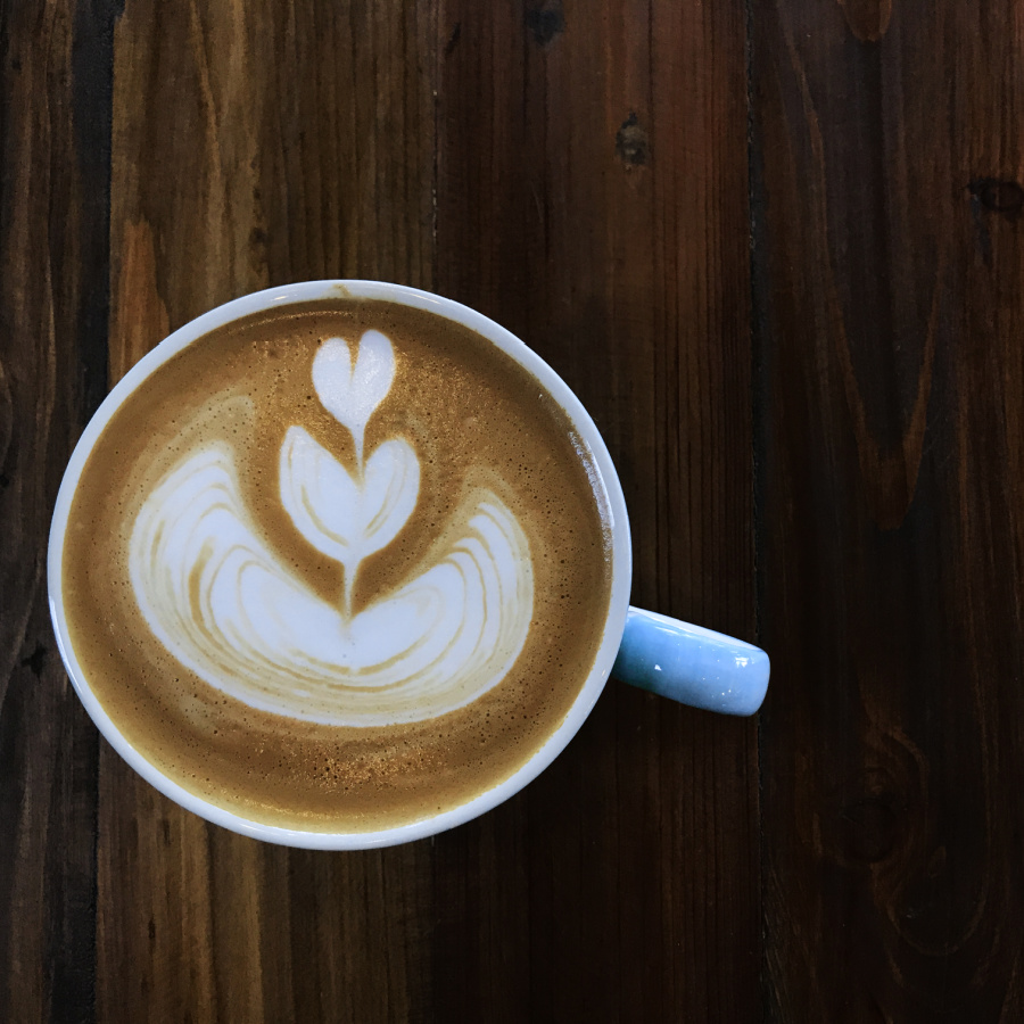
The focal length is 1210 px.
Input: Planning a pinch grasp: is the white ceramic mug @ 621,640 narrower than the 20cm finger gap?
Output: yes
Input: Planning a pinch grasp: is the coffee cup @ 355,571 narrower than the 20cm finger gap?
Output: yes
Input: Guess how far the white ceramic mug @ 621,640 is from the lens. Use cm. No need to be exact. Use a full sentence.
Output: The distance between the lens and the white ceramic mug @ 621,640 is 22cm.
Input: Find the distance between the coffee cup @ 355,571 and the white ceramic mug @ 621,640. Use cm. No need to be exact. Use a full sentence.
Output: As the crow flies, the coffee cup @ 355,571 to the white ceramic mug @ 621,640 is 5cm.
